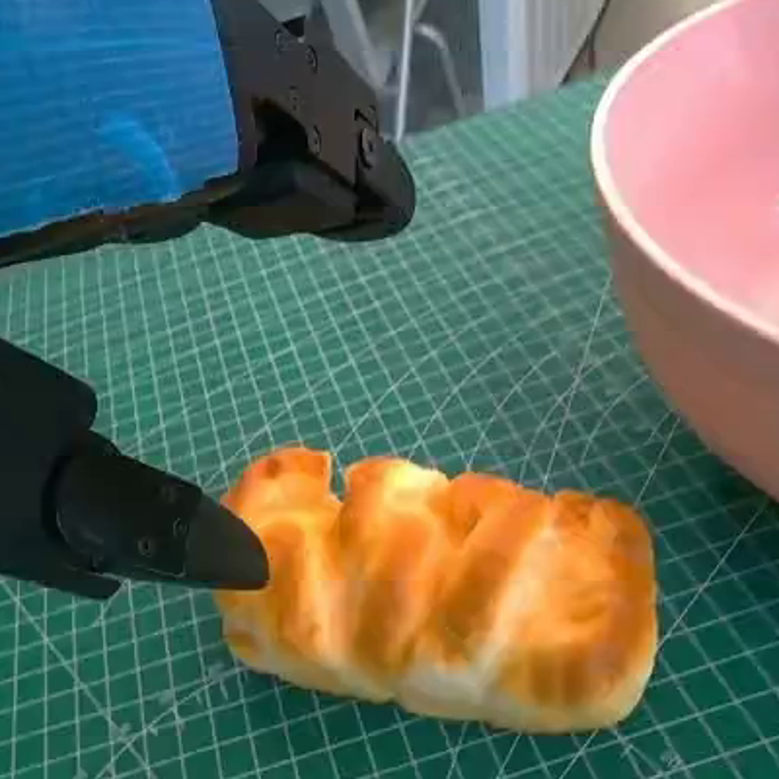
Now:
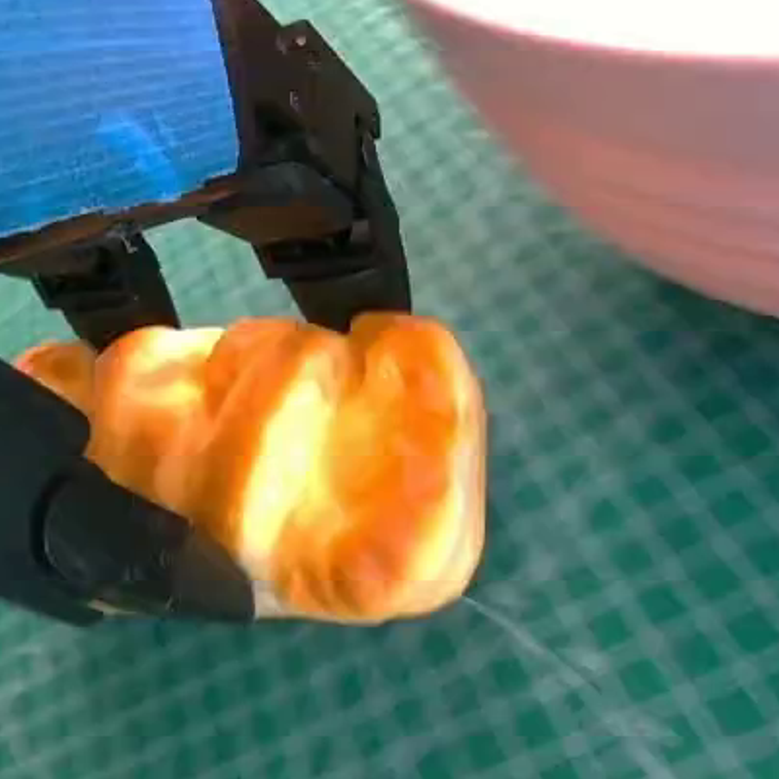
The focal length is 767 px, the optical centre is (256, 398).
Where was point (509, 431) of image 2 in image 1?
hidden
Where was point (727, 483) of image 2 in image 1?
[776, 648]
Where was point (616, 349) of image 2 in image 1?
[686, 532]
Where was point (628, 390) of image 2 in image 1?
[697, 565]
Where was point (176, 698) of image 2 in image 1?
[315, 757]
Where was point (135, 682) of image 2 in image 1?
[273, 739]
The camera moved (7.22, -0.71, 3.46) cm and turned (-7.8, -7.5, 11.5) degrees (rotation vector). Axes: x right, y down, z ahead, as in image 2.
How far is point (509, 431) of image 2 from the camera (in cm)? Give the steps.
Match in image 1: hidden, so can't triangulate
Depth ≈ 16.0 cm
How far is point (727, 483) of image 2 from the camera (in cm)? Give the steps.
Match in image 1: (776, 648)
Lens distortion: small
With the camera's turn undone = (776, 648) rotated by (7.8, 7.5, -11.5) degrees = (954, 432)
Disparity in x = 954 - 727 = 227 px
Pixels from centre = 954 - 256 = 698 px
Depth = (focal length × move right - pixels from centre × move ahead) / disparity = (767 × 7.22 - 698 × 3.46) / 227 = (5537.74 - 2415.08) / 227 = 3122.66 / 227 = 13.8 cm
